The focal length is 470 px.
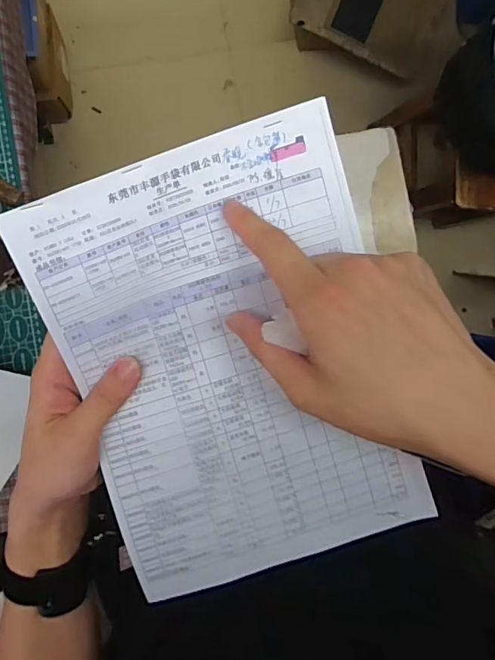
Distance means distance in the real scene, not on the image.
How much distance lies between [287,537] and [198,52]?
1321 mm

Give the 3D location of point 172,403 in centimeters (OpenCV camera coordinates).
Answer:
(-5.4, 4.8, 33.2)

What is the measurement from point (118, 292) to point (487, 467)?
0.22 meters

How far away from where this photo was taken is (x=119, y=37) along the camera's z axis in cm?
122.7

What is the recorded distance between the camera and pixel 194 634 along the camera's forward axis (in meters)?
0.37

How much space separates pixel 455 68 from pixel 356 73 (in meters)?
0.51

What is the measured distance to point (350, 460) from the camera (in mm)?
363

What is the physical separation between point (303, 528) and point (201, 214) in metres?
0.23

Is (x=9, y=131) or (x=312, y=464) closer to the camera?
(x=312, y=464)

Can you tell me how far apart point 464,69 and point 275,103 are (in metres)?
0.59

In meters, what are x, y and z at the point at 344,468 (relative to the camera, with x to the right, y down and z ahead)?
(0.062, 0.090, 0.363)

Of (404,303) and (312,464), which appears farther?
(312,464)

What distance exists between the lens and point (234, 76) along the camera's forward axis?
51.13 inches

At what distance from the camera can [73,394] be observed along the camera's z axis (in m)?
0.32

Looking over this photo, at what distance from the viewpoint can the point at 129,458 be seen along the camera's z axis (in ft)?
1.09

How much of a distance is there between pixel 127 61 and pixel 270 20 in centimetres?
44.7

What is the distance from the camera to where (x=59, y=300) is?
27.8 cm

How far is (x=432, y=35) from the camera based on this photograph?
1.25 metres

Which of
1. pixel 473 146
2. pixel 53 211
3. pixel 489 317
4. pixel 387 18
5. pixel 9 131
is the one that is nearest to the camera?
pixel 53 211

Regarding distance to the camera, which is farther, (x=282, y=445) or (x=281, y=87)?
(x=281, y=87)

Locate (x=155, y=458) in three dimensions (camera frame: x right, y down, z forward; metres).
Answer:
(-0.066, 0.084, 0.335)

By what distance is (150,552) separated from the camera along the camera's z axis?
348 mm

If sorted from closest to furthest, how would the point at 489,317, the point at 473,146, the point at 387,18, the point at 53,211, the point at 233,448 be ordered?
1. the point at 53,211
2. the point at 233,448
3. the point at 473,146
4. the point at 387,18
5. the point at 489,317
